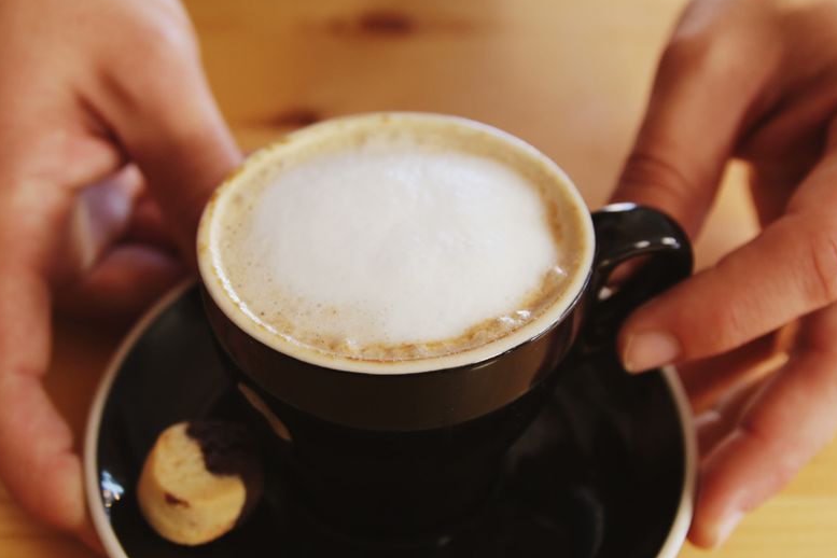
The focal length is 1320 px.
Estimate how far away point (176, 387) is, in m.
0.364
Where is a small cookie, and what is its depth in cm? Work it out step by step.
Position in the image: (195, 487)
Opposite edges: (140, 484), (259, 490)
Span in the image = √((259 - 140)² + (490 - 484)²) = 119 px
Physical span ≈ 2.9 cm
Depth = focal length × physical span / span in the image = 1320 × 2.9 / 119 = 32.2 cm
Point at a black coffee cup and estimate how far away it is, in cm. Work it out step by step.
Position in the image: (433, 412)
Opposite edges: (283, 471), (688, 243)
Span in the image = √((688 - 283)² + (471 - 243)²) = 465 px
Physical span ≈ 10.9 cm
Depth = focal length × physical span / span in the image = 1320 × 10.9 / 465 = 30.9 cm
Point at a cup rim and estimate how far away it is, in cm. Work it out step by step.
Position in the image: (391, 366)
Opposite edges: (196, 248), (594, 254)
Span in the image = √((594 - 196)² + (254 - 248)²) = 398 px
Physical span ≈ 8.9 cm
Depth = focal length × physical span / span in the image = 1320 × 8.9 / 398 = 29.5 cm
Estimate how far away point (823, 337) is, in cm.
36.2
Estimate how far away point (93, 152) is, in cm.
39.0
